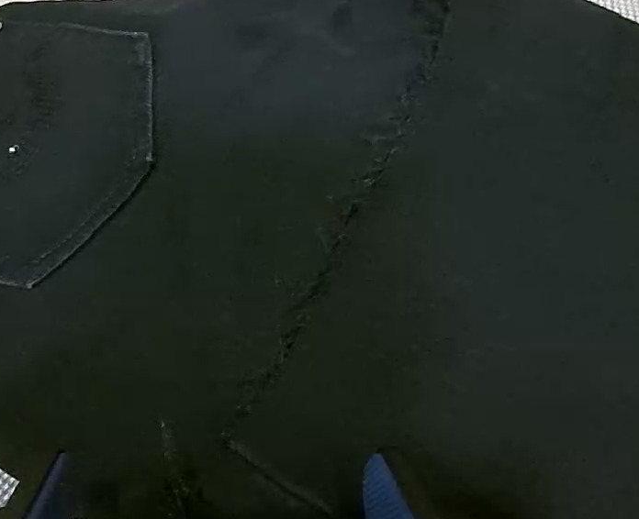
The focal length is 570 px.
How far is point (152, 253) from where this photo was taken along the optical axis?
0.551 feet

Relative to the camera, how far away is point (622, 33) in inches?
6.71

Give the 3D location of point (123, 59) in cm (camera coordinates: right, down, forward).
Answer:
(-7.7, -8.4, 21.0)

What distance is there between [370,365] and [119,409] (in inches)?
2.78

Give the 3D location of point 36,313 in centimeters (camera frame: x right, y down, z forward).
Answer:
(-9.1, 1.7, 16.6)

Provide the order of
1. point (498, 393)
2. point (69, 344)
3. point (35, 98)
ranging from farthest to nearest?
point (35, 98), point (69, 344), point (498, 393)

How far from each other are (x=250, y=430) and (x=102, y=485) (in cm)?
4.5

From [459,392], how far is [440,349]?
0.012 meters

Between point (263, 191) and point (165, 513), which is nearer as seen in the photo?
point (165, 513)

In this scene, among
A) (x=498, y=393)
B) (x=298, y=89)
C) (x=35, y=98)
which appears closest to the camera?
(x=498, y=393)

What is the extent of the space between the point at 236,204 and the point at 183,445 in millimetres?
73

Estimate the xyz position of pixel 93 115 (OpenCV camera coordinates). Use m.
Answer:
(-0.085, -0.057, 0.200)

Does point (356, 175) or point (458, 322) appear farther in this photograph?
point (356, 175)

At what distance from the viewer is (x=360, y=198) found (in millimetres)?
163

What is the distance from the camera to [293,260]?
0.520 feet

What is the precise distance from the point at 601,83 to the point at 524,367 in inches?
3.97

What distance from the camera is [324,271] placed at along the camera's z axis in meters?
0.155

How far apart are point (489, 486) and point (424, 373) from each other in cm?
3.3

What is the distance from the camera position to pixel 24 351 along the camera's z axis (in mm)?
160

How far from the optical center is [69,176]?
0.189 m

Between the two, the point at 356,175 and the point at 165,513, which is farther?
the point at 356,175

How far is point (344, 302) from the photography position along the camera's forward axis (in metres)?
0.150

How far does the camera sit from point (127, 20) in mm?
214
